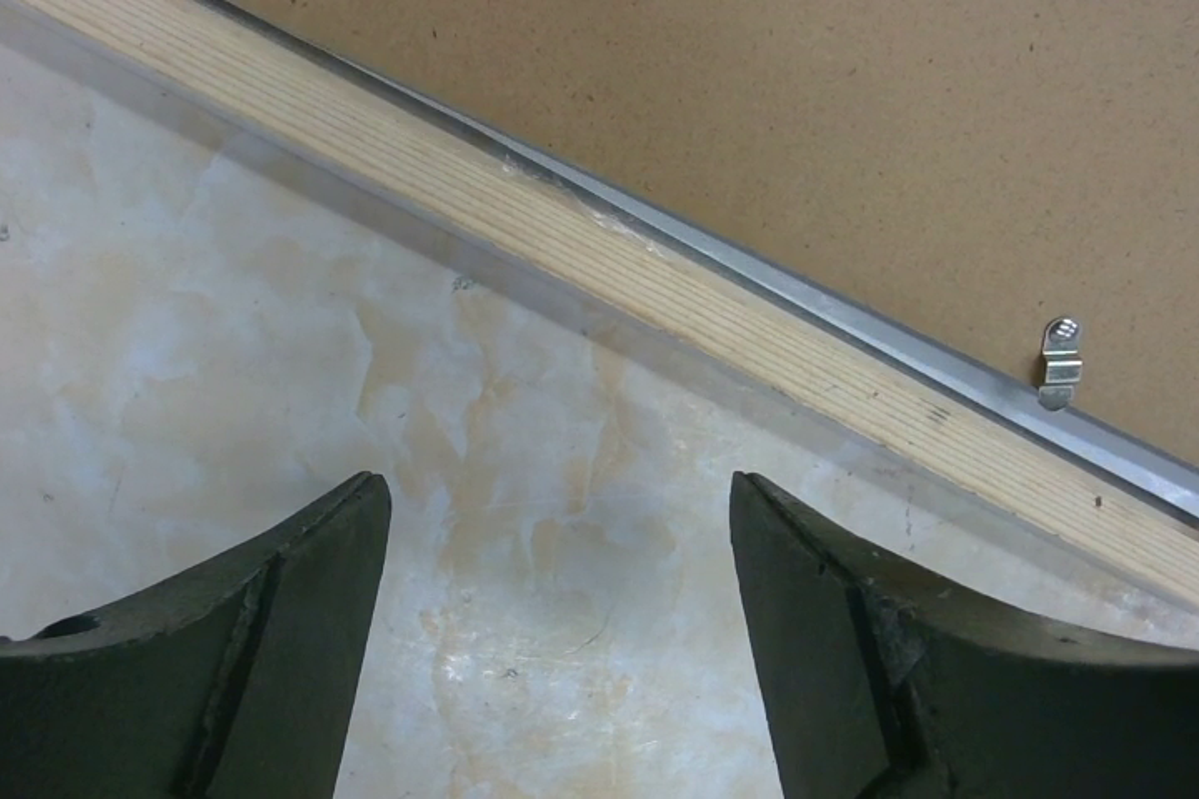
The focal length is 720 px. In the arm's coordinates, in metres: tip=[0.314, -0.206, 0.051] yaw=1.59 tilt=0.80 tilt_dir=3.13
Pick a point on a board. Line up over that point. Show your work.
Board: at (980, 158)
Spot straight below the gripper: (554, 466)
Error right in the picture ≈ 0.110 m
Error up in the picture ≈ 0.079 m
Picture right, in the arm's axes = (cos(yaw), sin(yaw)) = (cos(1.59), sin(1.59)) = (-0.019, 1.000)
Picture up, in the arm's axes = (-sin(yaw), cos(yaw)) = (-1.000, -0.019)
Move = error right × picture right + error up × picture up = 0.110 × (-0.019, 1.000) + 0.079 × (-1.000, -0.019) = (-0.081, 0.108) m
New position = tip + move = (0.314, -0.206) + (-0.081, 0.108) = (0.233, -0.098) m
Distance to move = √((-0.081)² + 0.108²) = 0.135 m
Lined up before the move (within 0.02 m)? 0.135 ≥ 0.02, so no
